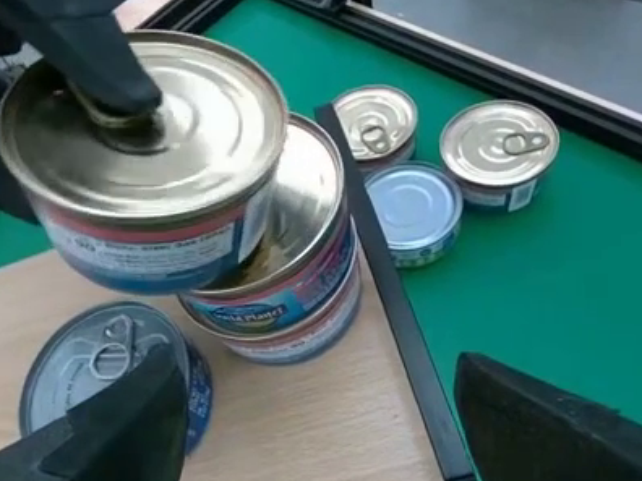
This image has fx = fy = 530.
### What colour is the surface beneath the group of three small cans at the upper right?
Green

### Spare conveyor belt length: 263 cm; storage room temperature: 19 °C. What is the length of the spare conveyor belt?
263 cm

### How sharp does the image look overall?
It looks somewhat soft and low in resolution, with fine label text hard to read.

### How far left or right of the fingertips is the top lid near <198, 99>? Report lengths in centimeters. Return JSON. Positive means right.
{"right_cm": -3.4}

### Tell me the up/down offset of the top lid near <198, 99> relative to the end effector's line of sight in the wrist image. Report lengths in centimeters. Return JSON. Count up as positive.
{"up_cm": 5.1}

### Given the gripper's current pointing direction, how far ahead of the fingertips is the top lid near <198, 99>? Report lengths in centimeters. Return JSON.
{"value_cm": 7.6}

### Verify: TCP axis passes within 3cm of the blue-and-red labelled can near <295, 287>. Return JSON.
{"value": true}

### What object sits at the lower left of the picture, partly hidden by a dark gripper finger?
A can with a pull tab

